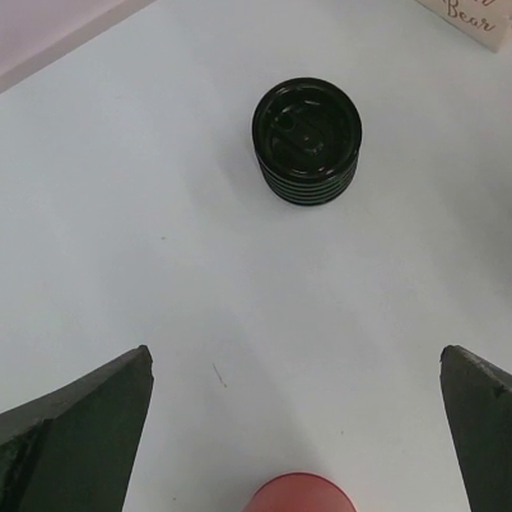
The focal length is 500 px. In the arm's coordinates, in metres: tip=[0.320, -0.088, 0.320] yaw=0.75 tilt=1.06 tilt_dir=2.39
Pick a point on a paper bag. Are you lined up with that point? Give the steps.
Paper bag: pixel (489, 12)
Spot straight below the gripper: (345, 372)
Gap right in the image: about 0.136 m
Gap up in the image: about 0.309 m
Image right, in the arm's axes = (cos(yaw), sin(yaw)) = (cos(0.75), sin(0.75)) = (0.732, 0.682)
Image up, in the arm's axes = (-sin(yaw), cos(yaw)) = (-0.682, 0.732)
Move = gap right * image right + gap up * image up = 0.136 * (0.732, 0.682) + 0.309 * (-0.682, 0.732) = (-0.111, 0.319) m
Goal = tip + move = (0.320, -0.088) + (-0.111, 0.319) = (0.209, 0.231) m
Length of the move = sqrt((-0.111)^2 + 0.319^2) = 0.338 m
Lined up (within 0.02 m)? 0.338 >= 0.02, so no
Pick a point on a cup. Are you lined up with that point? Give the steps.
Cup: pixel (302, 507)
Spot straight below the gripper: (345, 372)
Gap right in the image: about -0.028 m
Gap up in the image: about -0.093 m
Image right, in the arm's axes = (cos(yaw), sin(yaw)) = (cos(0.75), sin(0.75)) = (0.732, 0.682)
Image up, in the arm's axes = (-sin(yaw), cos(yaw)) = (-0.682, 0.732)
Move = gap right * image right + gap up * image up = -0.028 * (0.732, 0.682) + (-0.093) * (-0.682, 0.732) = (0.043, -0.087) m
Goal = tip + move = (0.320, -0.088) + (0.043, -0.087) = (0.363, -0.175) m
Length of the move = sqrt(0.043^2 + (-0.087)^2) = 0.097 m
Lined up (within 0.02 m)? 0.097 >= 0.02, so no
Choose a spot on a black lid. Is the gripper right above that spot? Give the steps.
Black lid: pixel (308, 131)
Spot straight below the gripper: (345, 372)
Gap right in the image: about -0.021 m
Gap up in the image: about 0.195 m
Image right, in the arm's axes = (cos(yaw), sin(yaw)) = (cos(0.75), sin(0.75)) = (0.732, 0.682)
Image up, in the arm's axes = (-sin(yaw), cos(yaw)) = (-0.682, 0.732)
Move = gap right * image right + gap up * image up = -0.021 * (0.732, 0.682) + 0.195 * (-0.682, 0.732) = (-0.148, 0.128) m
Goal = tip + move = (0.320, -0.088) + (-0.148, 0.128) = (0.172, 0.040) m
Length of the move = sqrt((-0.148)^2 + 0.128^2) = 0.196 m
Lined up (within 0.02 m)? 0.196 >= 0.02, so no
